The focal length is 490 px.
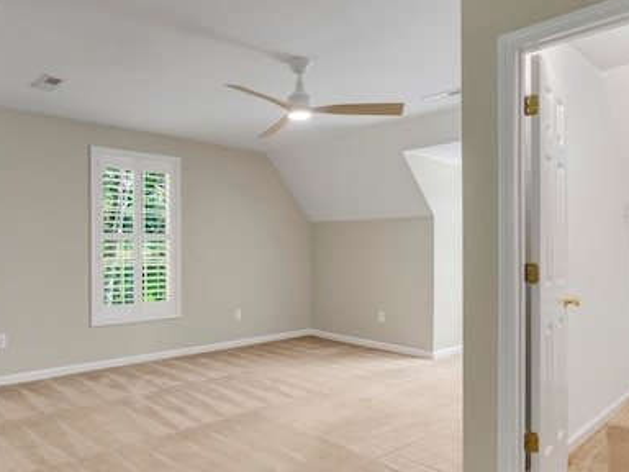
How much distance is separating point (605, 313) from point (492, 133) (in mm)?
2008

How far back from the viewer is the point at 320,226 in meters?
6.93

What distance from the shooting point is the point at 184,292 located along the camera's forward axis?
5.45m

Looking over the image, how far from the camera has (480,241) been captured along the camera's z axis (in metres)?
2.33

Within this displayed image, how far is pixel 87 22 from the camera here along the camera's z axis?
2655 millimetres

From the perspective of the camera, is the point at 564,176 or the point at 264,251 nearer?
the point at 564,176

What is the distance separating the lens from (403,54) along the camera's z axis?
3.41 m

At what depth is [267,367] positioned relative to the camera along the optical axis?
4.99 meters

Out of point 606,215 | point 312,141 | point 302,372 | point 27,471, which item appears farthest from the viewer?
point 312,141

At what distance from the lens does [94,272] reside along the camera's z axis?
4666 mm

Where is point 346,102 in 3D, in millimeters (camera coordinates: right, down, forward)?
(249, -1159, 4413)

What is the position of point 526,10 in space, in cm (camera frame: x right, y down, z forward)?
(86, -93, 221)

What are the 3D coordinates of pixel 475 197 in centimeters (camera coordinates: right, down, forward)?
(71, -17, 234)

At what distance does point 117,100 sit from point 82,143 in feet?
2.91

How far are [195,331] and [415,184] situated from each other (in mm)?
2973

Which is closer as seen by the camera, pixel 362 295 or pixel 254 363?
pixel 254 363

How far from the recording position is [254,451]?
2904 millimetres

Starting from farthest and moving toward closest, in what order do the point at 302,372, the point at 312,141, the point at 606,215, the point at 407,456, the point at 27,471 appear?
the point at 312,141 > the point at 302,372 > the point at 606,215 > the point at 407,456 > the point at 27,471

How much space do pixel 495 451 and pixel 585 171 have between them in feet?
6.32

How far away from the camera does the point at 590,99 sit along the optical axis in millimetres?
3469

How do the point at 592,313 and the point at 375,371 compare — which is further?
the point at 375,371

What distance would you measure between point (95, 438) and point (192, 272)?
273cm

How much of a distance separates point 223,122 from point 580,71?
2.99 meters
